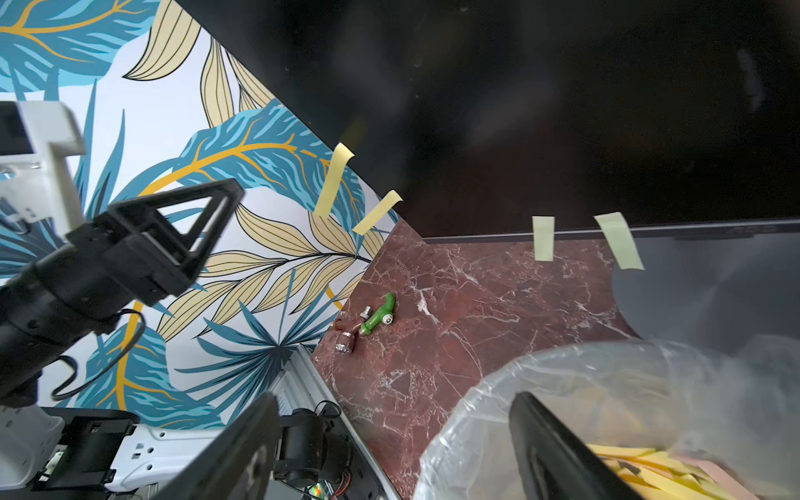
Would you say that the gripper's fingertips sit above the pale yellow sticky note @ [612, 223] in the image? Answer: No.
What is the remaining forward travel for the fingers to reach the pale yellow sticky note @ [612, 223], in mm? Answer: For the fingertips to be even with the pale yellow sticky note @ [612, 223], the arm must advance 178 mm.
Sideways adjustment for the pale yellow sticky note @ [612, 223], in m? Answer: The side-to-side move that centers the gripper on the pale yellow sticky note @ [612, 223] is 0.199 m right.
